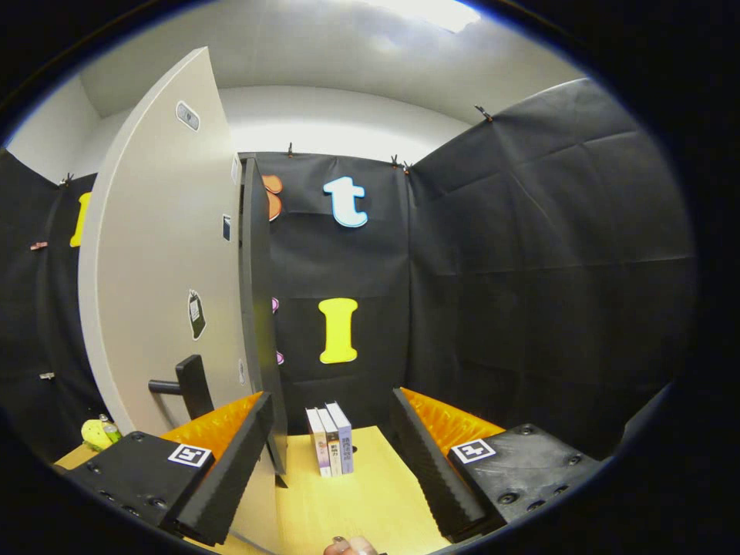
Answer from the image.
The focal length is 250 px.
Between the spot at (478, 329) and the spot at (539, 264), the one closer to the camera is the spot at (539, 264).
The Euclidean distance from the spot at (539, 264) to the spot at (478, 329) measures 0.329 m.
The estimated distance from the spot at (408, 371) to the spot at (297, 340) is 0.532 m.
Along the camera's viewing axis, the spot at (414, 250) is 1.105 m out.
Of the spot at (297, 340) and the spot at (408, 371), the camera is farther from the spot at (408, 371).
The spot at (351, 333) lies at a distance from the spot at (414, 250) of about 0.488 m.
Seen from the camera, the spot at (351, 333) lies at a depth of 0.996 m.
